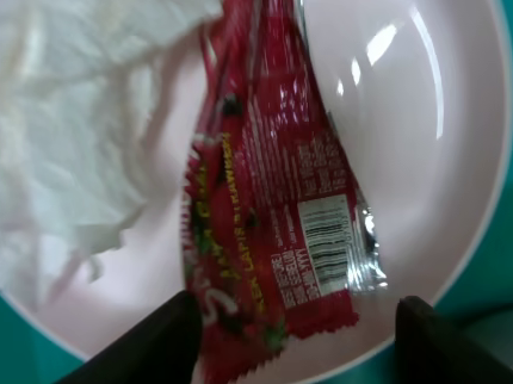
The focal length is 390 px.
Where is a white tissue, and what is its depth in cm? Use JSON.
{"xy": [99, 14], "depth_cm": 11.2}
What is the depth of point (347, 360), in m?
0.129
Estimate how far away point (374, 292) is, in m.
0.137
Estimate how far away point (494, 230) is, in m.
0.143
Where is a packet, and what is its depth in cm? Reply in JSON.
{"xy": [279, 237], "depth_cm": 13.0}
